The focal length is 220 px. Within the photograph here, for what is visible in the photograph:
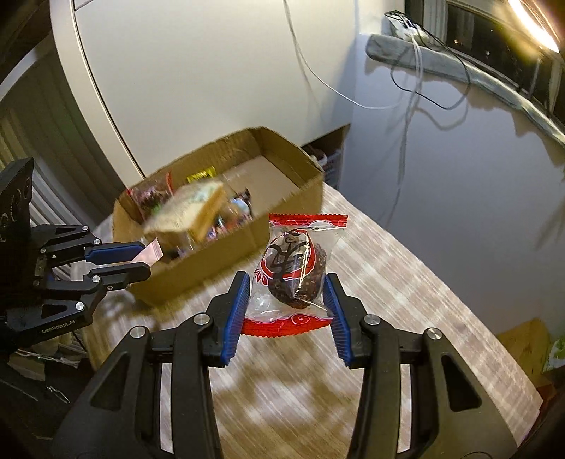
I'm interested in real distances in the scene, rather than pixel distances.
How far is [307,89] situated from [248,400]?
0.609 meters

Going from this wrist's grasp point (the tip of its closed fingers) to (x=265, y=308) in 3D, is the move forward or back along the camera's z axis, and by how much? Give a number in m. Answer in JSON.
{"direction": "back", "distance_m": 0.030}

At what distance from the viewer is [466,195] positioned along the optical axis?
433 mm

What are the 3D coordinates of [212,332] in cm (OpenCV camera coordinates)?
(-2.7, 4.2, 7.3)

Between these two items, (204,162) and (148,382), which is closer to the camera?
(148,382)

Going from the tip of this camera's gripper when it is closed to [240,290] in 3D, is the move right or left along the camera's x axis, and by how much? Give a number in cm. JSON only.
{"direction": "left", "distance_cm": 2.2}

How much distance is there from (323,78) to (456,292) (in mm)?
858

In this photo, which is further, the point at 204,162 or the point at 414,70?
the point at 414,70

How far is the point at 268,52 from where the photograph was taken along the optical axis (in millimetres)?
347

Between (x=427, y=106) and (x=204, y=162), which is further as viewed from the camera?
(x=427, y=106)

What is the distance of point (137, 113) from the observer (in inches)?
10.91

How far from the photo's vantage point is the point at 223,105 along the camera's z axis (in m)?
0.379

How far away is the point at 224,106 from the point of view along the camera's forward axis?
383mm

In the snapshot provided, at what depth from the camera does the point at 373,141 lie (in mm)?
637

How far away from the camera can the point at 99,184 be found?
391mm

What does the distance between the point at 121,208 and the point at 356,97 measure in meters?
0.687

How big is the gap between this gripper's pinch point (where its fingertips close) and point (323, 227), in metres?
0.046

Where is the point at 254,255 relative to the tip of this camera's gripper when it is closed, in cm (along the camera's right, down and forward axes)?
(-3.6, 0.3, 12.6)

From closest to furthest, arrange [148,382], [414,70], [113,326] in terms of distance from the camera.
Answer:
[148,382] < [113,326] < [414,70]

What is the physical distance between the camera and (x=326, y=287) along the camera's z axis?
0.105 metres

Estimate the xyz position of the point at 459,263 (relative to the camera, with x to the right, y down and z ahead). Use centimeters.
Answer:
(58.9, 13.6, 54.0)

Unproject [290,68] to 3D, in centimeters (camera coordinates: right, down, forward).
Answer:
(1.6, -35.3, 40.5)

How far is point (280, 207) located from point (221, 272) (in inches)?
4.16

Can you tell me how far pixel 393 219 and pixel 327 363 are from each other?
27.40 inches

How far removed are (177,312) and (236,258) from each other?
98 mm

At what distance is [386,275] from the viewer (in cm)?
22.2

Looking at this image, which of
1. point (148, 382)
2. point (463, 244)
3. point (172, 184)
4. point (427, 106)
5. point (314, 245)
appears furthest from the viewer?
point (463, 244)
